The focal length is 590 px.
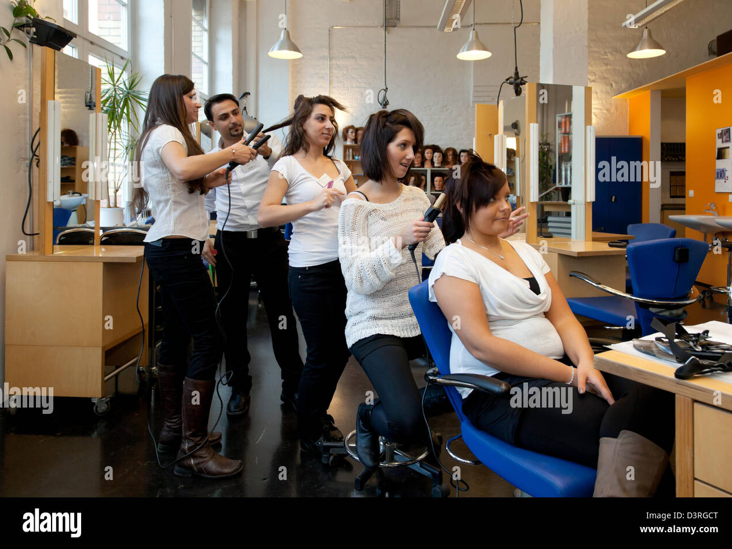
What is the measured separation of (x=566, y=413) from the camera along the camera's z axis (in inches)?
61.6

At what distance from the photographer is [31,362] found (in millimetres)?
3177

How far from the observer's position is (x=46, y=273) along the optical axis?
3.17 m

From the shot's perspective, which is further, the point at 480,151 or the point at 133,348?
the point at 480,151

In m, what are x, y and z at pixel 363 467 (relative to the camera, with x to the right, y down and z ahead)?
(-0.01, 0.81, 2.49)

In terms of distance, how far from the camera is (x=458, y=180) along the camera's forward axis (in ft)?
6.49

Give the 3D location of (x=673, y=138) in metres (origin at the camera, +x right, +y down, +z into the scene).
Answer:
(4.99, -2.20, 9.57)

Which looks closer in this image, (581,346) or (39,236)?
(581,346)

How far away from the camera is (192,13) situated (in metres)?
8.79

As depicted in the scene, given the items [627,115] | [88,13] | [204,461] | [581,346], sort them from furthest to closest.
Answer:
[627,115], [88,13], [204,461], [581,346]

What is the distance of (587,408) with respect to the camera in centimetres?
158

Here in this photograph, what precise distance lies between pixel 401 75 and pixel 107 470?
971 centimetres

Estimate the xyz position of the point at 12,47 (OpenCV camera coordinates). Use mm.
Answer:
(-1917, -1229, 3229)

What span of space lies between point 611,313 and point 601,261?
726 millimetres

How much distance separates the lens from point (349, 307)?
2.19 meters

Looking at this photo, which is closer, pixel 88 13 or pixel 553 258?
pixel 553 258

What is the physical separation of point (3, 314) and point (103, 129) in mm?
1304

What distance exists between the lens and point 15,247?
10.9ft

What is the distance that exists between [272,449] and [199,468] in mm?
393

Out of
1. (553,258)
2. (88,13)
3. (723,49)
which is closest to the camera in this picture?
(553,258)

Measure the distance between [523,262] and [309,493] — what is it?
1.18 meters

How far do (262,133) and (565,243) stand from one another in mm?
2455

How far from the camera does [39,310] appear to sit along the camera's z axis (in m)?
3.17
